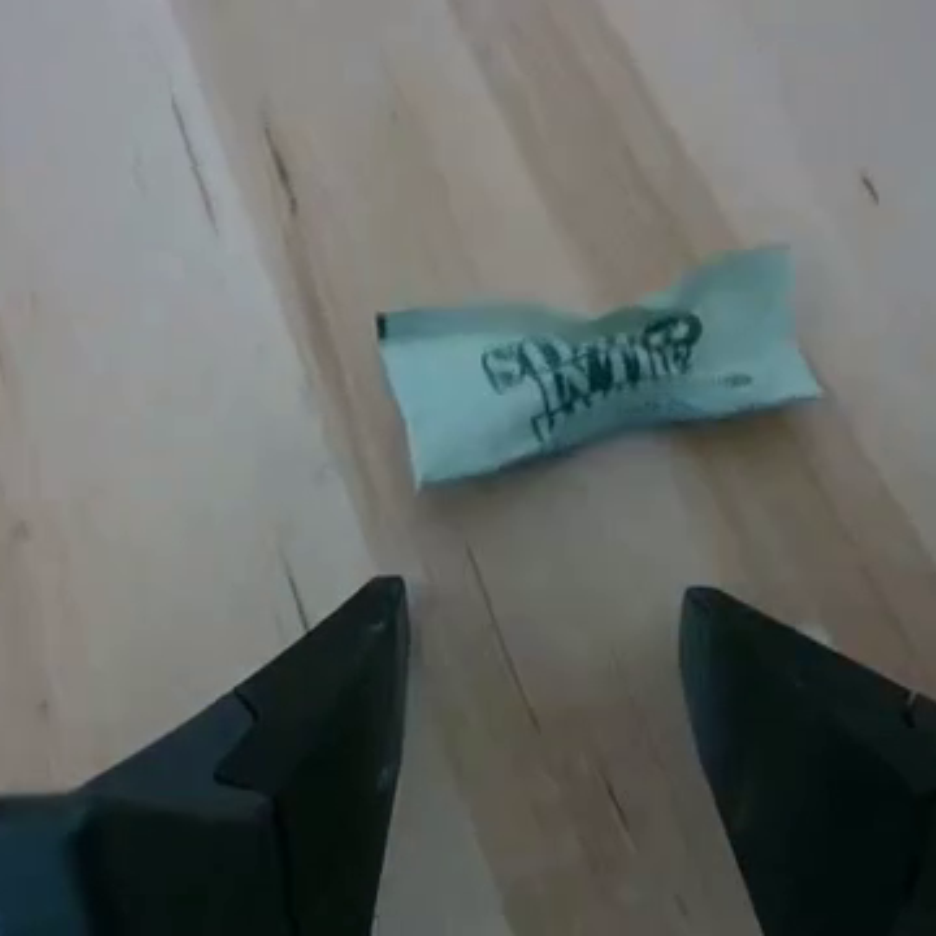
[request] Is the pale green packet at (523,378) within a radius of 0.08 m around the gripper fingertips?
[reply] yes
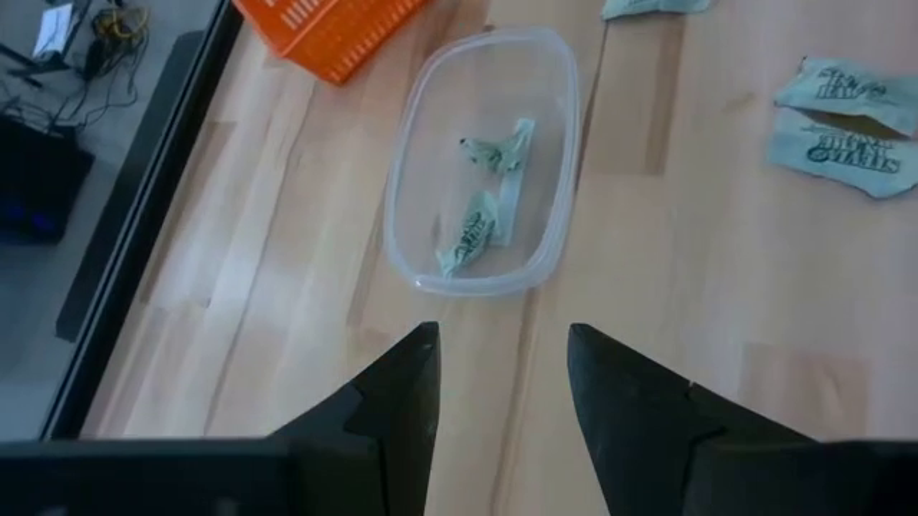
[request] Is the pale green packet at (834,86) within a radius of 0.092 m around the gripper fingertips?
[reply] no
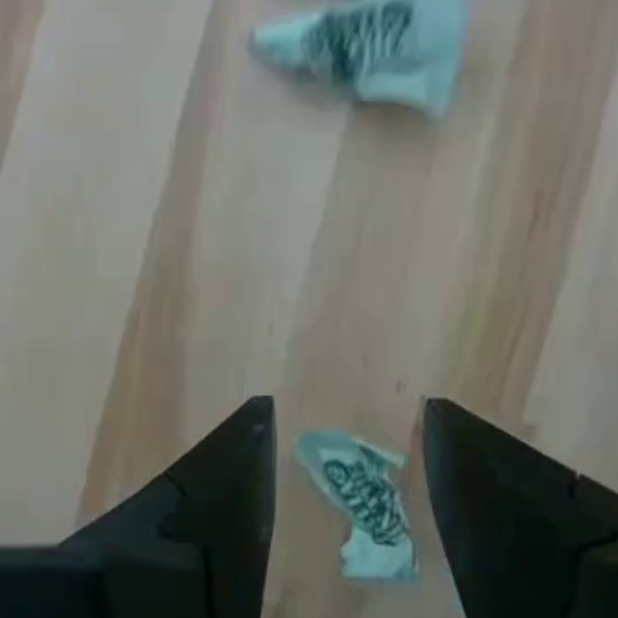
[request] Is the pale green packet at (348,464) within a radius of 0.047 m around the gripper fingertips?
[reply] no
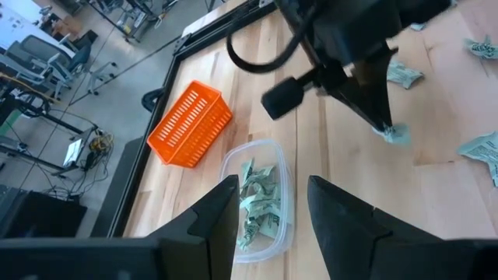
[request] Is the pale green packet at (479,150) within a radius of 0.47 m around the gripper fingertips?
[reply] yes
